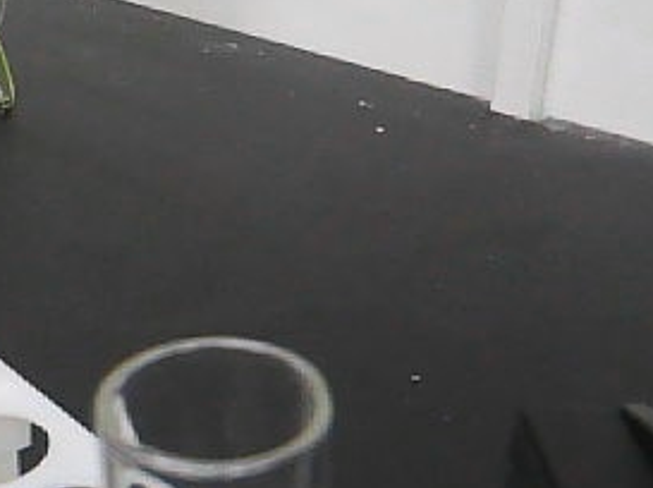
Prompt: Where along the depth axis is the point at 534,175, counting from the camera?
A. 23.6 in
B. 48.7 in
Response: A

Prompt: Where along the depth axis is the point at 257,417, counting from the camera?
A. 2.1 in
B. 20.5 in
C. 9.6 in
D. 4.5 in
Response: D

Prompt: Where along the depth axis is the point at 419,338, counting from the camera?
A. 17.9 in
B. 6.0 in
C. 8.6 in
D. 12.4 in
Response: A

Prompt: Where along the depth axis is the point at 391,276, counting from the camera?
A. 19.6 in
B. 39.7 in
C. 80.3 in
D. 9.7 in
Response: A

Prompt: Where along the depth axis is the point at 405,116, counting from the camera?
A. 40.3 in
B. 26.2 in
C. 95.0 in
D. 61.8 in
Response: B

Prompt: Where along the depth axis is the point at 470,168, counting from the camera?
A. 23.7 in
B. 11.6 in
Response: A

